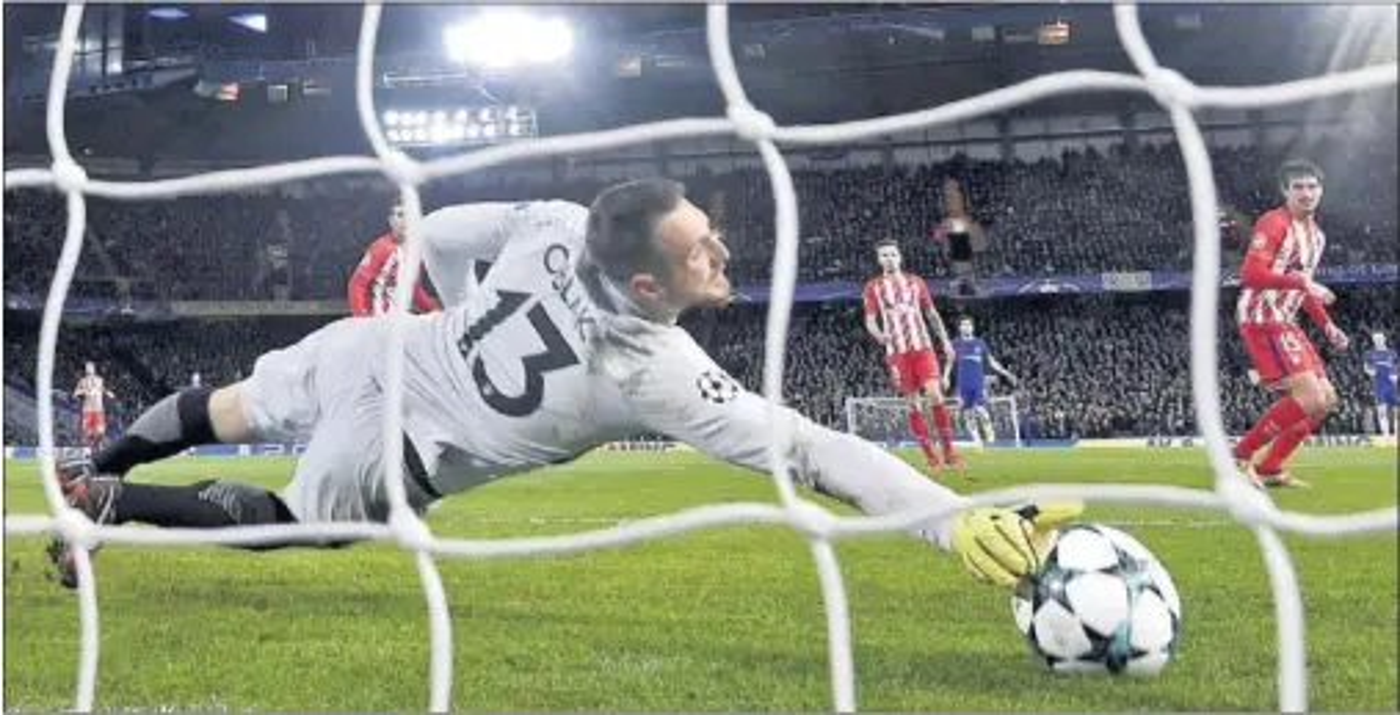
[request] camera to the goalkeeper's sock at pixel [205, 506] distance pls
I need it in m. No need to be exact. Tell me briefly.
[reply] Around 3.0 metres.
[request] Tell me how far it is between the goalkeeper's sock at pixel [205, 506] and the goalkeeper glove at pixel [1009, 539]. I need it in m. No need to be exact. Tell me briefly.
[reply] Roughly 1.1 metres in a straight line.
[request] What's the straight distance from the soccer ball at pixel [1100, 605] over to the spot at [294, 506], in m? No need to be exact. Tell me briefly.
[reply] Somewhere around 1.2 metres.
